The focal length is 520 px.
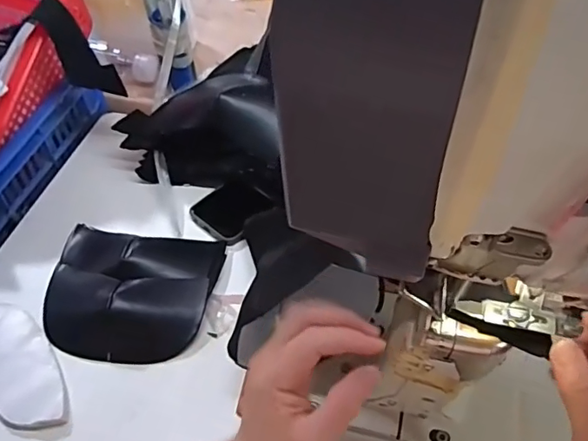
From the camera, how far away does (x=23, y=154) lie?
618 mm

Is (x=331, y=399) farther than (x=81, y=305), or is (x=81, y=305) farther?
(x=81, y=305)

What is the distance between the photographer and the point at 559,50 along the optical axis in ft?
0.384

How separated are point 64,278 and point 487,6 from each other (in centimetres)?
49.6

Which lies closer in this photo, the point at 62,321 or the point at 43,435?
the point at 43,435

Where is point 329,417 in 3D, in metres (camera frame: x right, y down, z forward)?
(0.021, 0.115, 0.293)

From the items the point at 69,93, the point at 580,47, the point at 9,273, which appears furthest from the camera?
the point at 69,93

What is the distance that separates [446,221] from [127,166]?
547 mm

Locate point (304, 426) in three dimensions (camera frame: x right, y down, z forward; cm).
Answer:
(0.6, 12.0, 29.2)

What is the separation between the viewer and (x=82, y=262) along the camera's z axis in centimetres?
51.6

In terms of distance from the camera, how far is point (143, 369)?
19.14 inches

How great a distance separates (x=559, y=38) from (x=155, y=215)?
0.559m

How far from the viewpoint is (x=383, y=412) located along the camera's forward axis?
44.0cm

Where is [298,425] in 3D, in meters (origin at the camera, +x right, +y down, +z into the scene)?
(0.003, 0.120, 0.292)

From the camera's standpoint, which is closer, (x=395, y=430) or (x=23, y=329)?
(x=395, y=430)

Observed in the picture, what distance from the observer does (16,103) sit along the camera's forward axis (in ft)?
1.937

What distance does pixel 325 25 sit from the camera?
0.448 ft

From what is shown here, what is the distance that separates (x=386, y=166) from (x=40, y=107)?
59.3cm

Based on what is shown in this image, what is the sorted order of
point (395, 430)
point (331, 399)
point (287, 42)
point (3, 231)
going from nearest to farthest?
1. point (287, 42)
2. point (331, 399)
3. point (395, 430)
4. point (3, 231)

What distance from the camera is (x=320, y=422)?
11.52 inches

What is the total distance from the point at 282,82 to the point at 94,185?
1.792 feet

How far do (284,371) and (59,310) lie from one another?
297 mm

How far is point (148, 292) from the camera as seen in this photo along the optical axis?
51.0cm
